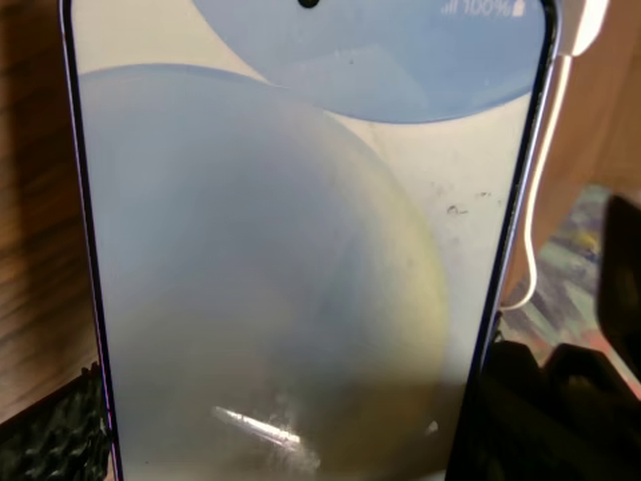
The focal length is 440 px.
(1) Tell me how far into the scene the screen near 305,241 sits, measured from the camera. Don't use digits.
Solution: Seven centimetres.
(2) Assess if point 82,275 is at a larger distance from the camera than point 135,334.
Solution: Yep.
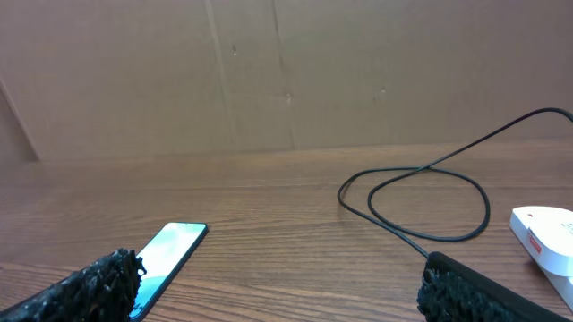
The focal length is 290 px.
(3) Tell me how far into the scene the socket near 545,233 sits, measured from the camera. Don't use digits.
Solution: Twenty-seven centimetres.
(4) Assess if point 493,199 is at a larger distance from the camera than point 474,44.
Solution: Nope.
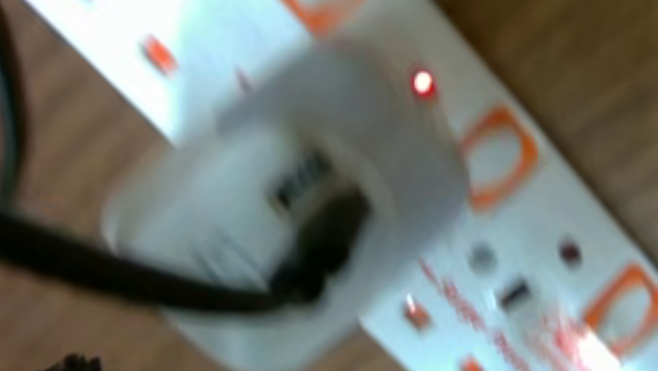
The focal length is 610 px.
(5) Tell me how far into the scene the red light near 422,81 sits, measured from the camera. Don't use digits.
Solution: Thirteen centimetres.
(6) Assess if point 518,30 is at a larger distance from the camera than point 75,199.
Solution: Nope.
